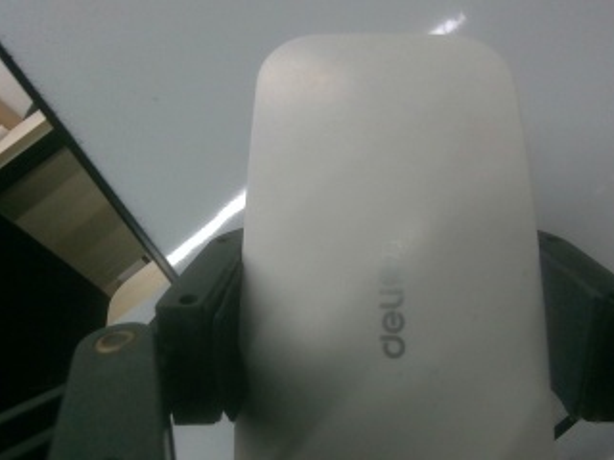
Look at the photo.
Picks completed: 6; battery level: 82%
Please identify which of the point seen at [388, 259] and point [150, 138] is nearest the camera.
The point seen at [388, 259]

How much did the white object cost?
Can't tell from the photo.

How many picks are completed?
6 picks

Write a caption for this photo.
A pale, rounded object sits between dark gripper jaws above a light surface.

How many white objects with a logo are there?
There is one.

